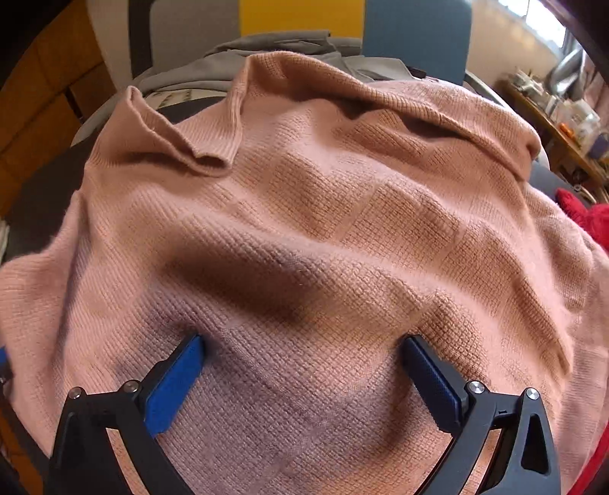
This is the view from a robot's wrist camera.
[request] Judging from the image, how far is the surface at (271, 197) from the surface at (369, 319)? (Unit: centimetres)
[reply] 8.6 centimetres
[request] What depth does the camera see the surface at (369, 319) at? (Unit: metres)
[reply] 0.103 metres
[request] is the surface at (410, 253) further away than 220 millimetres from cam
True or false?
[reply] false
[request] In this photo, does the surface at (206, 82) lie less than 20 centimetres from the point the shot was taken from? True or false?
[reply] false
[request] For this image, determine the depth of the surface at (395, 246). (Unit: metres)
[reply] 0.121 metres
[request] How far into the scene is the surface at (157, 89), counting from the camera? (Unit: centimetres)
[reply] 45.0 centimetres
